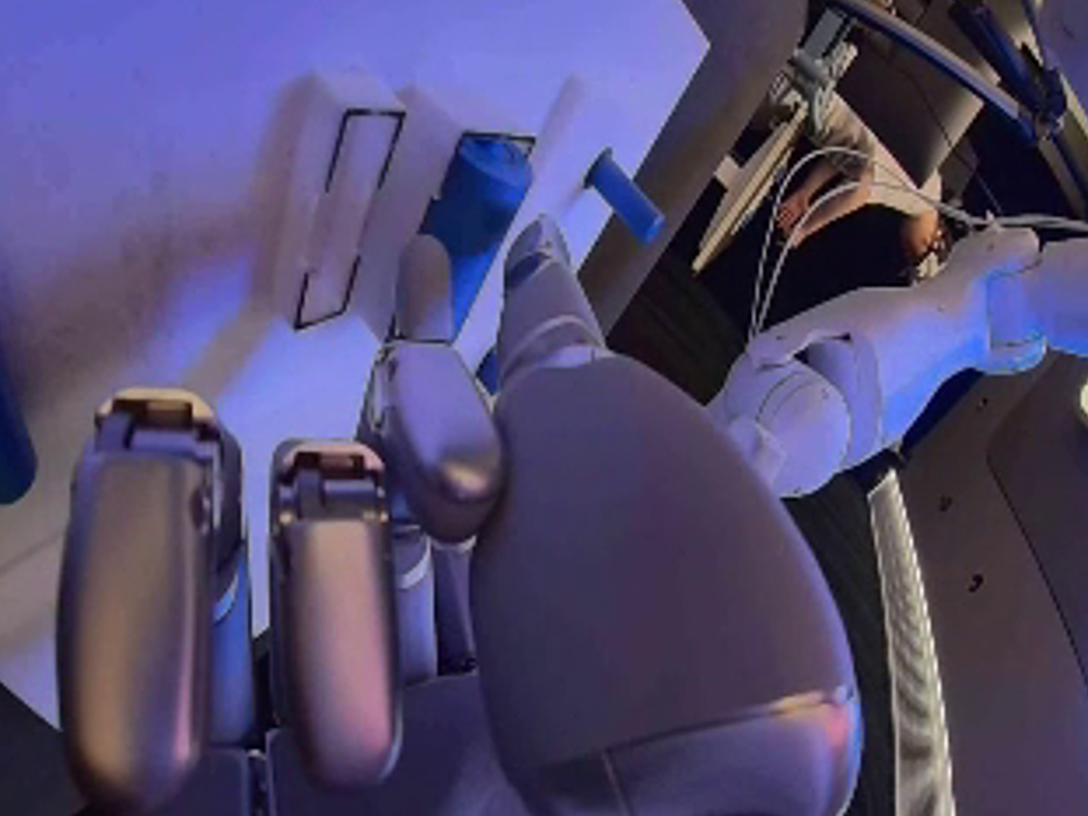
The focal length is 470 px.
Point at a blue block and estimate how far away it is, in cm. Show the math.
Position in the image: (477, 204)
Endpoints: (427, 206), (500, 240)
Size in pixels = √((500 − 427)² + (240 − 206)²) = 81 px
Real size ≈ 2.2 cm
Distance from the camera = focal length × real size ÷ size in pixels = 470 × 2.2 ÷ 81 = 12.8 cm
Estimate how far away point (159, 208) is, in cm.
7.9
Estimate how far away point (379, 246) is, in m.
0.128
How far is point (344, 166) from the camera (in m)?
0.099
